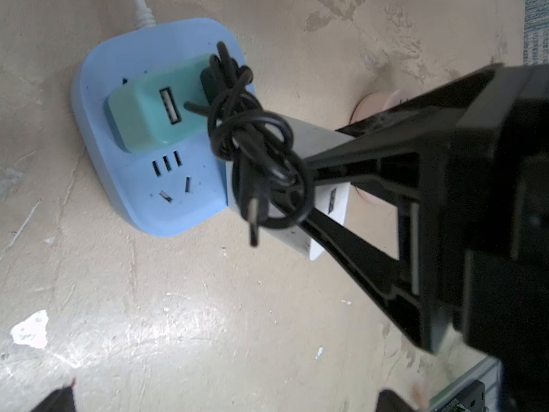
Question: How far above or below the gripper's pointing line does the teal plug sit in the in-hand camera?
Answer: 1.9 inches up.

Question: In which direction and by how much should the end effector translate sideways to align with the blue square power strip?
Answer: 1.3 inches to the left.

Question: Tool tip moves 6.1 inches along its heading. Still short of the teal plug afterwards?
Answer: No.

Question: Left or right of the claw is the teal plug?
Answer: Left.

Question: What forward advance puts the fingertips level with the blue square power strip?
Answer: 3.5 inches.

